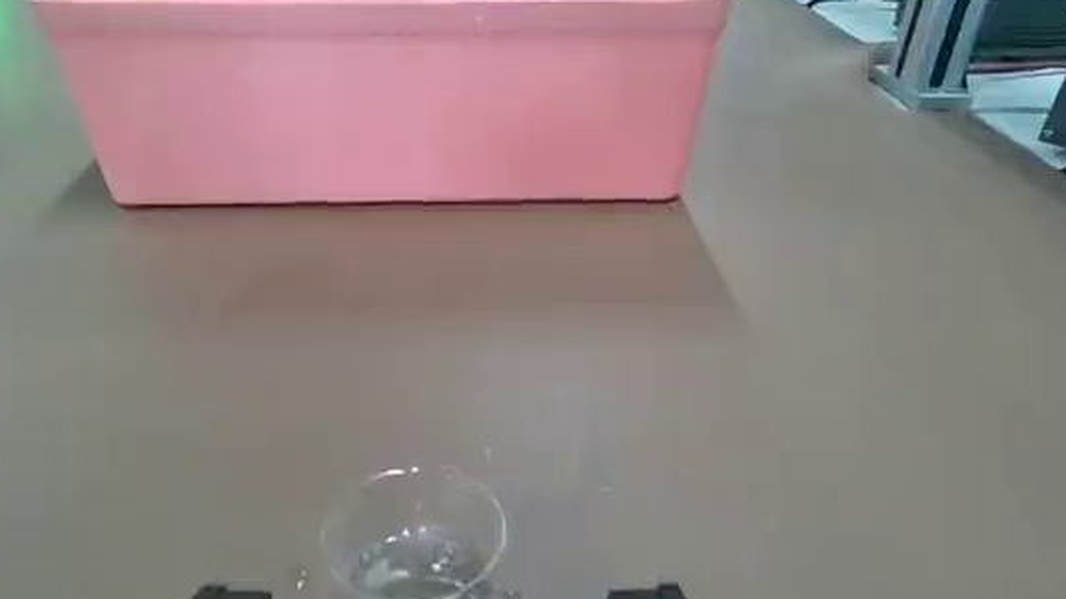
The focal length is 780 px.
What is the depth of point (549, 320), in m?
0.32
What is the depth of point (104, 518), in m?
0.23
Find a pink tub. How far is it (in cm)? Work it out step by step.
Position in the image: (334, 64)
Opposite edges: (65, 70), (712, 62)
Size in the image = √((712 − 65)² + (70 − 62)²) = 647 px
Physical size ≈ 30.0 cm
Distance = focal length × physical size ÷ size in the image = 780 × 30.0 ÷ 647 = 36.2 cm
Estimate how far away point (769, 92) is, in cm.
57.8
